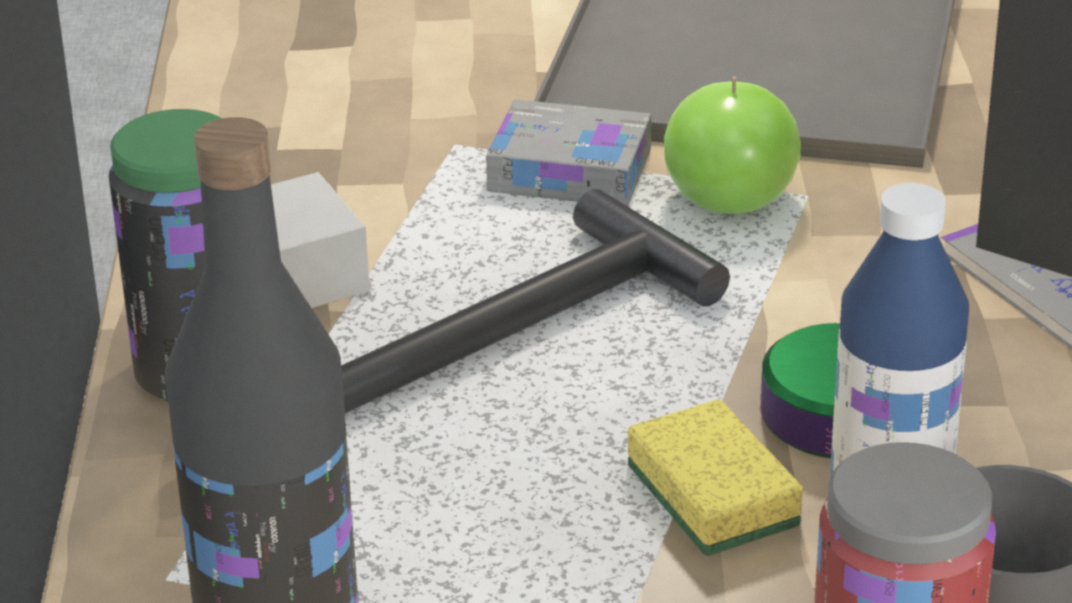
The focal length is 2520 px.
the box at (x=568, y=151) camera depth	5 feet
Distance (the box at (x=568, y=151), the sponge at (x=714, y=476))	1 foot
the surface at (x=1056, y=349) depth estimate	5 feet
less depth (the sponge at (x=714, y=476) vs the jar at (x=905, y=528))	the jar
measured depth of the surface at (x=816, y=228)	5 feet
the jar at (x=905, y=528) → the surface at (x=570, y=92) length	2 feet
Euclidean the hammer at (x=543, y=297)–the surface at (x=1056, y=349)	1 foot
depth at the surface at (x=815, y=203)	5 feet
